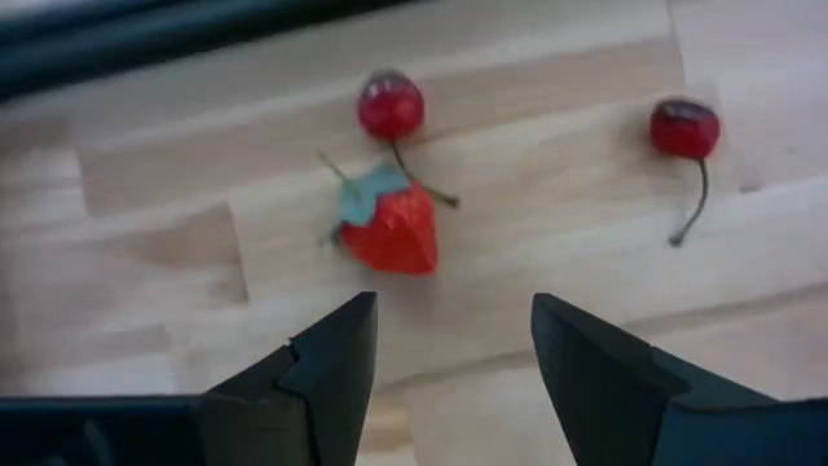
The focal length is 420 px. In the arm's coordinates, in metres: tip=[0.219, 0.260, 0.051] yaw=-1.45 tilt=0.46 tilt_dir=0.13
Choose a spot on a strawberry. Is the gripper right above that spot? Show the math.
Strawberry: pixel (392, 232)
Spot straight below the gripper: (445, 303)
Offset right in the picture ≈ -0.017 m
Offset up in the picture ≈ 0.022 m
Picture right, in the arm's axes = (cos(yaw), sin(yaw)) = (cos(-1.45), sin(-1.45)) = (0.121, -0.993)
Picture up, in the arm's axes = (-sin(yaw), cos(yaw)) = (0.993, 0.121)
Move = offset right * picture right + offset up * picture up = -0.017 * (0.121, -0.993) + 0.022 * (0.993, 0.121) = (0.020, 0.020) m
New position = tip + move = (0.219, 0.260) + (0.020, 0.020) = (0.239, 0.280) m
Length of the move = sqrt(0.020^2 + 0.020^2) = 0.028 m
Lined up (within 0.02 m)? 0.028 >= 0.02, so no
